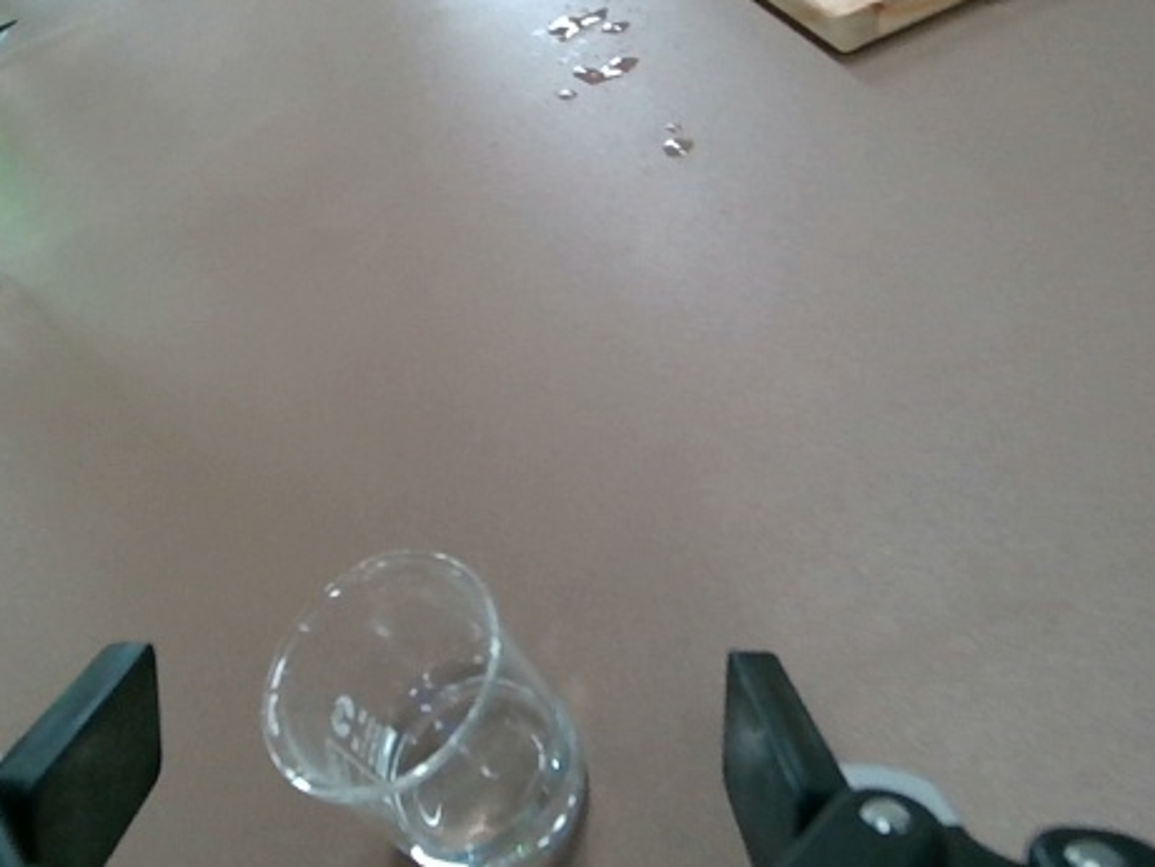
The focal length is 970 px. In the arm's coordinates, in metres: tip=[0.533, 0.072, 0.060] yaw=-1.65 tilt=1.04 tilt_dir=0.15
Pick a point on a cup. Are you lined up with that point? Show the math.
Cup: pixel (412, 715)
Spot straight below the gripper: (571, 815)
Offset right in the image ≈ -0.037 m
Offset up in the image ≈ 0.029 m
Image right, in the arm's axes = (cos(yaw), sin(yaw)) = (cos(-1.65), sin(-1.65)) = (-0.079, -0.997)
Image up, in the arm's axes = (-sin(yaw), cos(yaw)) = (0.997, -0.079)
Move = offset right × image right + offset up × image up = -0.037 × (-0.079, -0.997) + 0.029 × (0.997, -0.079) = (0.032, 0.035) m
Target = tip + move = (0.533, 0.072) + (0.032, 0.035) = (0.565, 0.107) m
Length of the move = √(0.032² + 0.035²) = 0.047 m
Lined up (within 0.02 m)? 0.047 ≥ 0.02, so no
